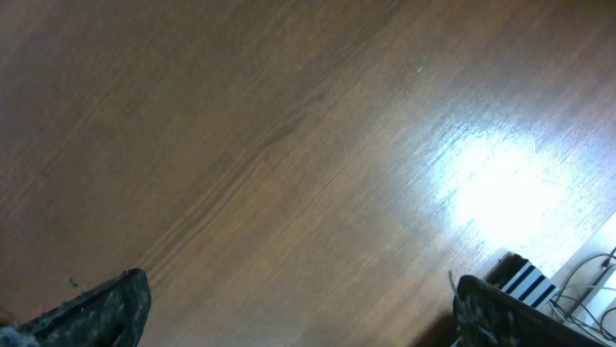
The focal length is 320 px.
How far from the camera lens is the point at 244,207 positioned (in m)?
0.37

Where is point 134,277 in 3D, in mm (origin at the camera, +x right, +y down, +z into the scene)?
(-48, 29, 87)

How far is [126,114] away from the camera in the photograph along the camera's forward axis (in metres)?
0.35

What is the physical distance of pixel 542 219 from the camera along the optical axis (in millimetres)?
405

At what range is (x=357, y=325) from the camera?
403mm

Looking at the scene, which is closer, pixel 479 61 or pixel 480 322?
pixel 480 322

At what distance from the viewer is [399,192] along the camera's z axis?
385mm

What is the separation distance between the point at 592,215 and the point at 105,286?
535 mm

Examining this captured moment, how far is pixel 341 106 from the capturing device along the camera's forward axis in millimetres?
366

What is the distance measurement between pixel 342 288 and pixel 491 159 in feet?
0.80

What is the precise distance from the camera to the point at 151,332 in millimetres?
382

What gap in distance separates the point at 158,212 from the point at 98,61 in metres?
0.18

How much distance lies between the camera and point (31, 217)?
35.4cm

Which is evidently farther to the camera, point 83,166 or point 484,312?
point 83,166

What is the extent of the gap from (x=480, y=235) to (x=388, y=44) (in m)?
0.26

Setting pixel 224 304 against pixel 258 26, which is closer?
pixel 258 26

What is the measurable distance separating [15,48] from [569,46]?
629 mm

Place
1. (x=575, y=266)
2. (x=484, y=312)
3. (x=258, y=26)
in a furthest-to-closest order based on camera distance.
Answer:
1. (x=575, y=266)
2. (x=258, y=26)
3. (x=484, y=312)

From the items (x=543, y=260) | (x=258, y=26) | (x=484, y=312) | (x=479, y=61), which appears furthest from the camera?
(x=543, y=260)

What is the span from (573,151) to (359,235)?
0.29 m

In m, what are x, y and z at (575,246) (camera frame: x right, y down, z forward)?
(0.350, 0.096, 0.415)

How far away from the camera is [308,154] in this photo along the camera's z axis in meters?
0.37

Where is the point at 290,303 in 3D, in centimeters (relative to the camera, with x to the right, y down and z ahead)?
(-2.2, 16.1, 39.2)
